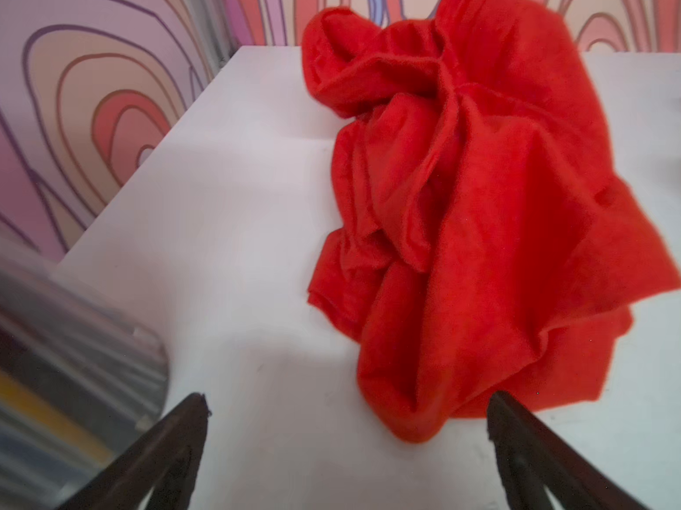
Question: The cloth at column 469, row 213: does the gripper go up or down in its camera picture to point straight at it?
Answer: up

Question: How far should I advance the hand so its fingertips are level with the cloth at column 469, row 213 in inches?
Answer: 2.1

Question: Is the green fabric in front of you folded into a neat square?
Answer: No, the fabric is red and crumpled.

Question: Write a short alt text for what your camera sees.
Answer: A crumpled piece of fabric lies on a pale surface in front of your gripper, with a colourful patterned backdrop behind it.

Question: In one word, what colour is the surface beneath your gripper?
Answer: White

